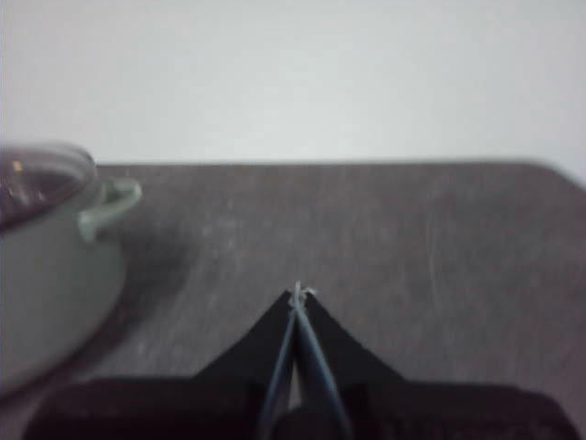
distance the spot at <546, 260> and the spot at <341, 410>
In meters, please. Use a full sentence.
The direct distance between the spot at <546, 260> and the spot at <341, 410> works out to 0.460 m.
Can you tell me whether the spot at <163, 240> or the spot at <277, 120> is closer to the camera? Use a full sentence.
Between the spot at <163, 240> and the spot at <277, 120>, the lens is nearest to the spot at <163, 240>.
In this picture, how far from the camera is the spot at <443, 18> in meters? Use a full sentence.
The spot at <443, 18> lies at roughly 0.649 m from the camera.
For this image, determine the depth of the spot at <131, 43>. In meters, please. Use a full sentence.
Along the camera's viewing axis, the spot at <131, 43> is 0.698 m out.
